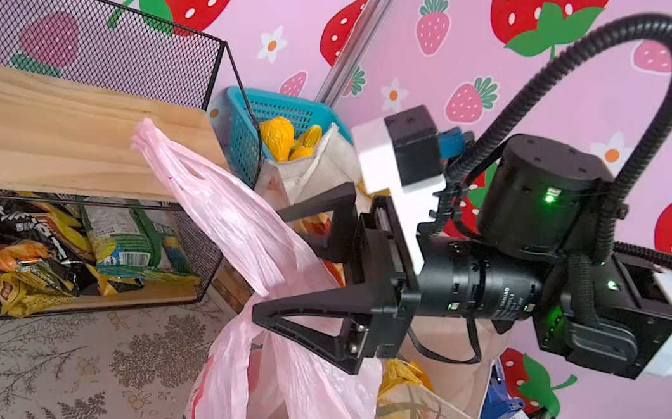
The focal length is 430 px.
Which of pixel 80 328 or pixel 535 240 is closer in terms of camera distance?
pixel 535 240

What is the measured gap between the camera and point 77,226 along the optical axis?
0.466m

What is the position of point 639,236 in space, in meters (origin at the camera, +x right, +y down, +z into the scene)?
(0.464, 0.043, 0.665)

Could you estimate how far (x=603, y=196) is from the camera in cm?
25.7

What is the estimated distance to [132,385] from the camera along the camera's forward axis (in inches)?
16.81

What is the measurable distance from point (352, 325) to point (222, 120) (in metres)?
0.615

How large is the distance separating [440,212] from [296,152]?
52.5 centimetres

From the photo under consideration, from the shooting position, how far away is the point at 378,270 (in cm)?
26.0

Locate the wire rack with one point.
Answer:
[28, 119]

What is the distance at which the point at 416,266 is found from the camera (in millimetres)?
264

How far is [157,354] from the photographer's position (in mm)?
463

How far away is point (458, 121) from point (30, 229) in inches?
26.86

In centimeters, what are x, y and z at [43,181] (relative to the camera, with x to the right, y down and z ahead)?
(-23.8, -2.0, 34.1)

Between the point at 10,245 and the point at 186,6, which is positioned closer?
the point at 10,245

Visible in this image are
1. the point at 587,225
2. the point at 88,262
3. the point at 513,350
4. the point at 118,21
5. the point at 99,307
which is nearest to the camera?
the point at 587,225

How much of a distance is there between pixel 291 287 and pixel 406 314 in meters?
0.074

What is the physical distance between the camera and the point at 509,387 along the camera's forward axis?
825 mm

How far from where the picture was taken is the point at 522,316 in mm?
309
